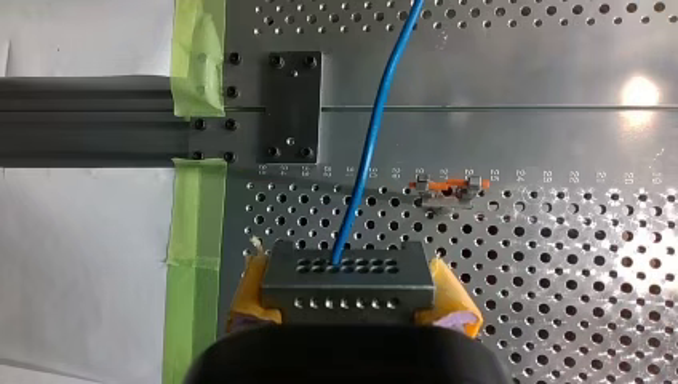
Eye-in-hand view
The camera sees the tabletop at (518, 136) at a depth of 39.2 centimetres.
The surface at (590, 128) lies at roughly 38.3 centimetres from the camera.
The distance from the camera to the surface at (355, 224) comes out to 41.3 centimetres.
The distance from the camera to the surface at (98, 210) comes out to 46.0 centimetres.
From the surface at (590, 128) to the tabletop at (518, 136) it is 5.4 centimetres.
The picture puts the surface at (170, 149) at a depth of 45.7 centimetres.
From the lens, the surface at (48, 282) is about 46.9 centimetres away.
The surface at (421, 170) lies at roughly 40.6 centimetres from the camera.
